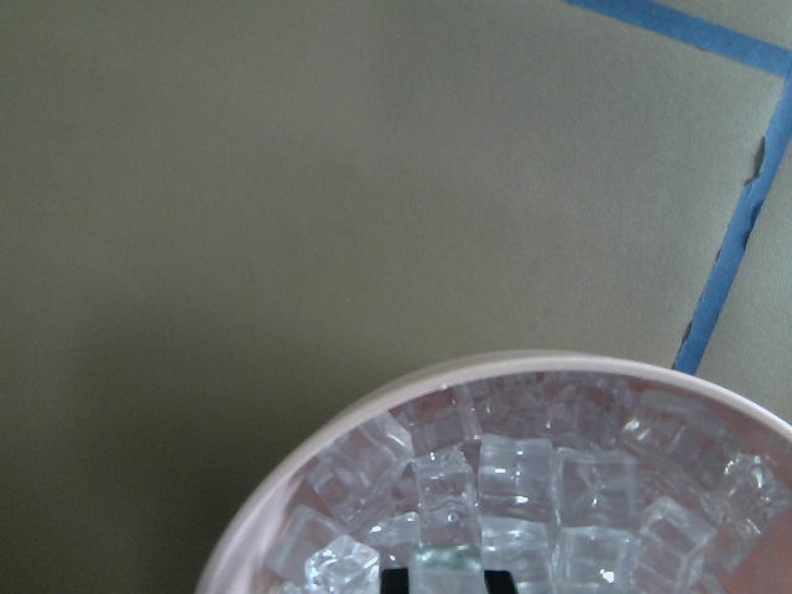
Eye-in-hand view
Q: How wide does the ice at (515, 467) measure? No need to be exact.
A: 2 cm.
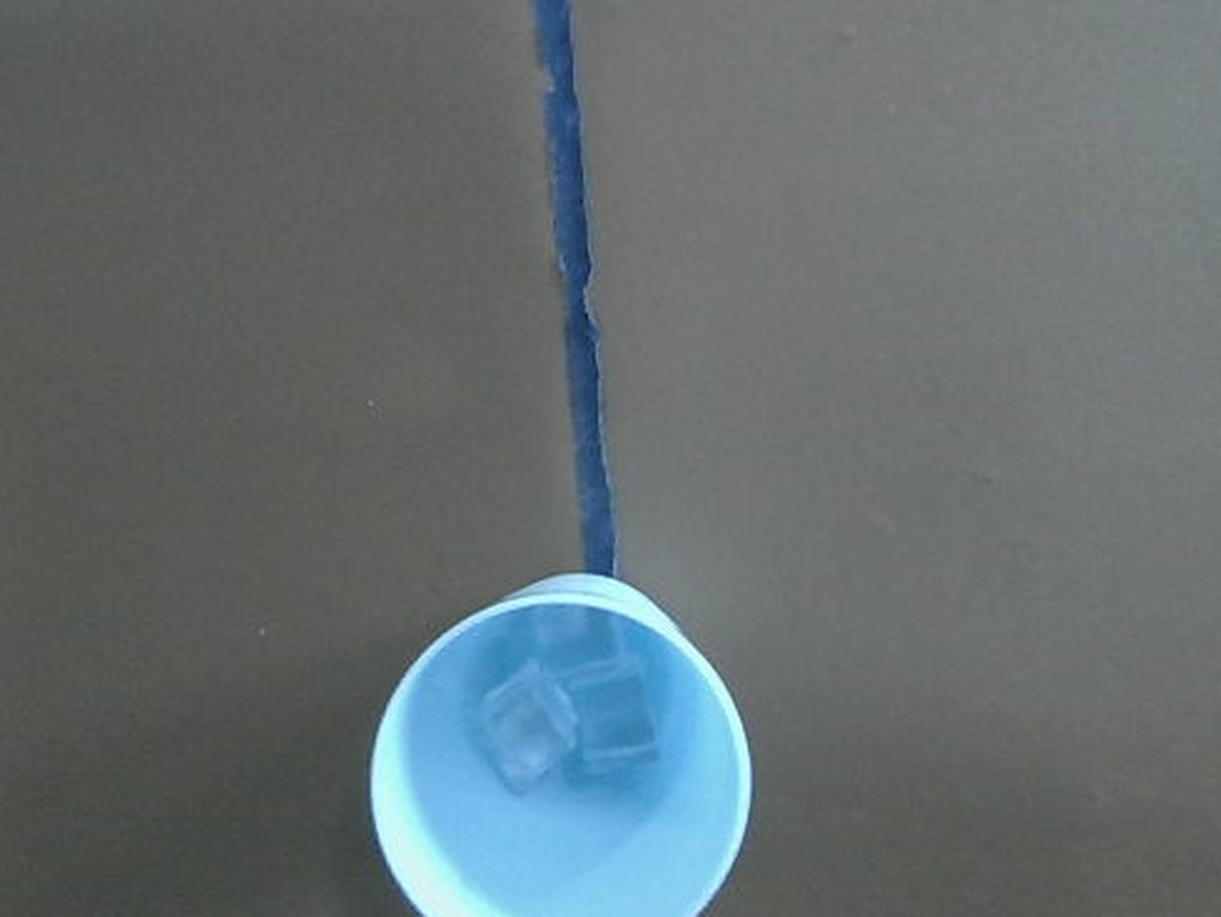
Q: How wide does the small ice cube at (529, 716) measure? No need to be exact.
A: 3 cm.
